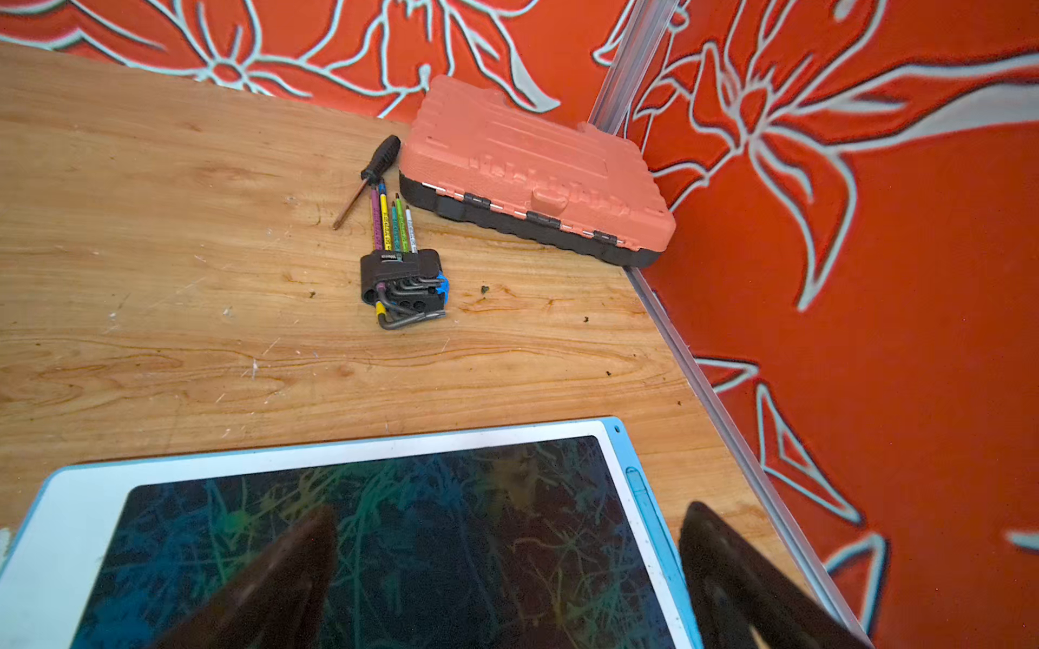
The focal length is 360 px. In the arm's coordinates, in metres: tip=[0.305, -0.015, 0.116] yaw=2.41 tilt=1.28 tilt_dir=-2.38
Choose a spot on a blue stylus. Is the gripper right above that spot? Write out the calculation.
Blue stylus: at (646, 506)
Spot straight below the gripper: (457, 606)
Gap right in the picture ≈ 0.106 m
Gap up in the picture ≈ 0.051 m
Picture right, in the arm's axes = (cos(yaw), sin(yaw)) = (cos(2.41), sin(2.41)) = (-0.744, 0.668)
Picture up, in the arm's axes = (-sin(yaw), cos(yaw)) = (-0.668, -0.744)
Move = gap right × picture right + gap up × picture up = 0.106 × (-0.744, 0.668) + 0.051 × (-0.668, -0.744) = (-0.113, 0.033) m
Goal = tip + move = (0.305, -0.015) + (-0.113, 0.033) = (0.192, 0.018) m
Distance to move = √((-0.113)² + 0.033²) = 0.118 m
Lined up (within 0.02 m)? 0.118 ≥ 0.02, so no
